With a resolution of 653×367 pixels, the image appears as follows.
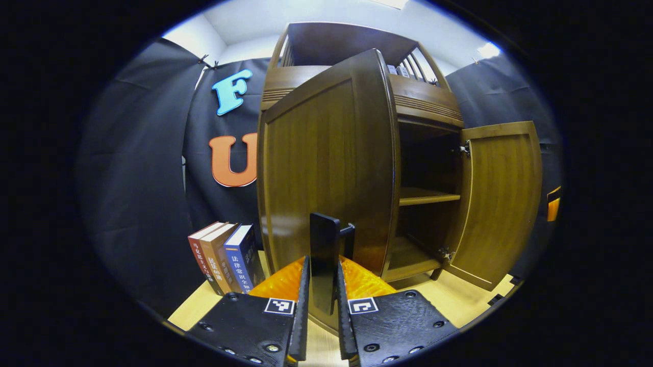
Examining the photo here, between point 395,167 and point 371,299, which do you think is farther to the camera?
point 395,167

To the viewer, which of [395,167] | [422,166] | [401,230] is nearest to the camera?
[395,167]

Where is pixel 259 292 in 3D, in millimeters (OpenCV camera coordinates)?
(-40, 75, 74)

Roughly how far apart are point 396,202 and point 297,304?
11.2 cm

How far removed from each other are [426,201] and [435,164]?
23.5cm

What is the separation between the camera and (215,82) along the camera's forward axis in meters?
0.636

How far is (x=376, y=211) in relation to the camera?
13.6 centimetres

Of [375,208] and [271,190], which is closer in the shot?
[375,208]

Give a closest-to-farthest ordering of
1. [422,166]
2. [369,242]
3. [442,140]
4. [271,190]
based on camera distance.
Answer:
[369,242]
[271,190]
[442,140]
[422,166]

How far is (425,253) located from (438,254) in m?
0.087

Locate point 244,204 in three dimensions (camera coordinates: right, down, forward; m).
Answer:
(-0.403, 0.106, 0.750)

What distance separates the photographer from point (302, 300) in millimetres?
71

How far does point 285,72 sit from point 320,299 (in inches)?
18.29

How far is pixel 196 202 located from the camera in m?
0.692

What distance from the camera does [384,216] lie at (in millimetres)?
130

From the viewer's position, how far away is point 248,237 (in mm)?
398

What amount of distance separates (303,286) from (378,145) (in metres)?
0.135

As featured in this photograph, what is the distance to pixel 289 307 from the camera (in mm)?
60

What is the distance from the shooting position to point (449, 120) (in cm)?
31.2

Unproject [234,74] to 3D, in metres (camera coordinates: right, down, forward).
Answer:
(-0.547, -0.770, 0.656)

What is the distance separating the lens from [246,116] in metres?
0.715

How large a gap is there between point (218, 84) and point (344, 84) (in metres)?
1.013
